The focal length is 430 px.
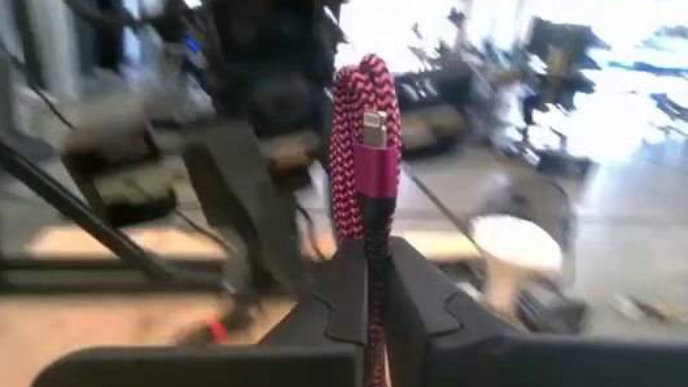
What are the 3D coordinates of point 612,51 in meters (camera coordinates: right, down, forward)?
(2.937, -1.552, 4.676)

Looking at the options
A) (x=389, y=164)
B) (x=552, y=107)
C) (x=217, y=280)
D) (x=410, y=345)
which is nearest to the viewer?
(x=410, y=345)

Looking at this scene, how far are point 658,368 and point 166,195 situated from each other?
193 mm

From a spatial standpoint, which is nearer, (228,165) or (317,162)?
(228,165)

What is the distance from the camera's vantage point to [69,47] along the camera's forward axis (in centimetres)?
442.6

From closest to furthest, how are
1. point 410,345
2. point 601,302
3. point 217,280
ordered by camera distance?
1. point 410,345
2. point 217,280
3. point 601,302

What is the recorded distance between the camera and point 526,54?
4304mm

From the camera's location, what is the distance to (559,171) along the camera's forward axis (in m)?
4.20

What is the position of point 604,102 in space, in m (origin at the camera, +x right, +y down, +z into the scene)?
(2.935, -1.024, 4.828)

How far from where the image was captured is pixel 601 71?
4726 mm

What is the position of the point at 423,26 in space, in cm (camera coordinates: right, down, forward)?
(90.3, -191.0, 484.4)

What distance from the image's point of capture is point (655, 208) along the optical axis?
3659 millimetres

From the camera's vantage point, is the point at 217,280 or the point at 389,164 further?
the point at 217,280

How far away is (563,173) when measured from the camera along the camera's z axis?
13.766ft

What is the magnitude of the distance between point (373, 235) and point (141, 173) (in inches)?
5.06

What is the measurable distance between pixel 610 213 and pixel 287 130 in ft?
12.67

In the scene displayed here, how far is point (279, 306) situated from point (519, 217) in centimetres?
197.7

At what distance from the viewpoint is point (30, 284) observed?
1.756 ft

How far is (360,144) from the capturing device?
0.10m

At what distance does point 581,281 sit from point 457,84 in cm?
261.3

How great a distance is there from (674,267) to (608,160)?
2466mm

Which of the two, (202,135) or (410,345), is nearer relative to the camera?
(410,345)

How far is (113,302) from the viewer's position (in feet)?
1.79
